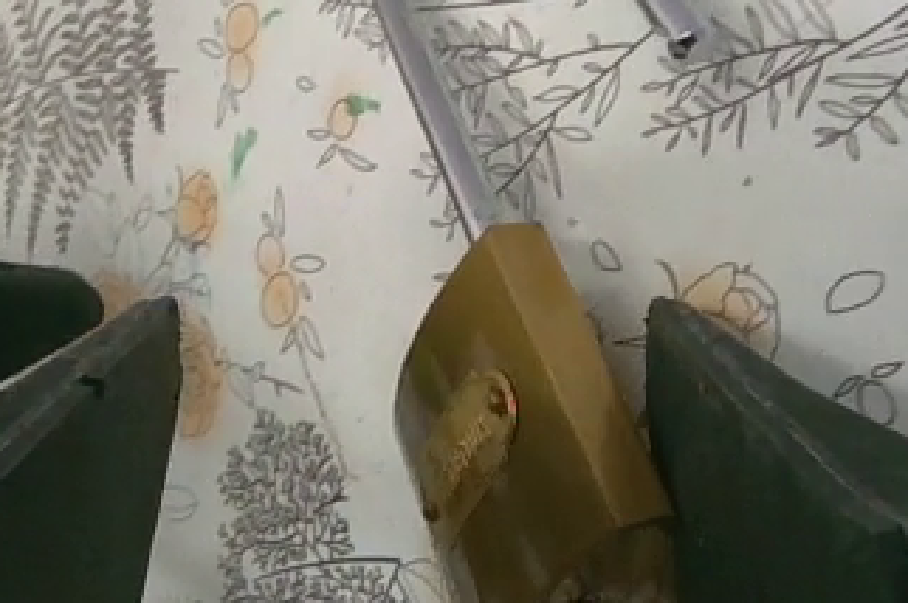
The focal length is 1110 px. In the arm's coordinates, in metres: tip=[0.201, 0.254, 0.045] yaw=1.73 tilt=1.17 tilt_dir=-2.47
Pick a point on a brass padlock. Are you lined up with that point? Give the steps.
Brass padlock: pixel (528, 463)
Going straight down, the gripper lands at: (462, 326)
Offset right in the image ≈ 0.015 m
Offset up in the image ≈ -0.017 m
Image right, in the arm's axes = (cos(yaw), sin(yaw)) = (cos(1.73), sin(1.73)) = (-0.159, 0.987)
Image up, in the arm's axes = (-sin(yaw), cos(yaw)) = (-0.987, -0.159)
Move = offset right × image right + offset up × image up = 0.015 × (-0.159, 0.987) + (-0.017) × (-0.987, -0.159) = (0.014, 0.018) m
Goal = tip + move = (0.201, 0.254) + (0.014, 0.018) = (0.215, 0.272) m
Distance to move = √(0.014² + 0.018²) = 0.023 m
Lined up (within 0.02 m)? 0.023 ≥ 0.02, so no
